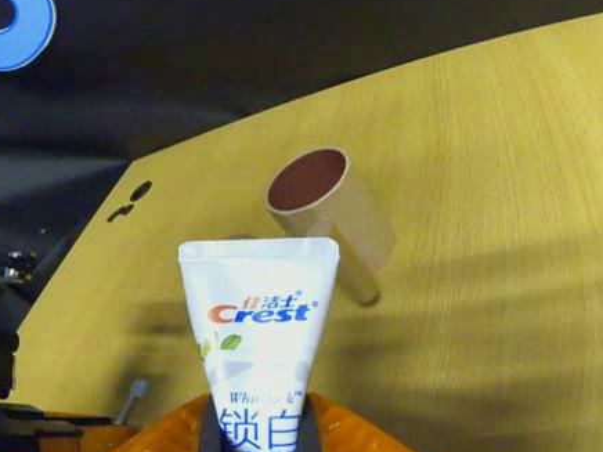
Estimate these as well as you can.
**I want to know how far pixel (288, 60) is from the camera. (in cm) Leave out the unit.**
58.4

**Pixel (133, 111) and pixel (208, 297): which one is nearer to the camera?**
pixel (208, 297)

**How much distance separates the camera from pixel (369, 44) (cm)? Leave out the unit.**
54.3

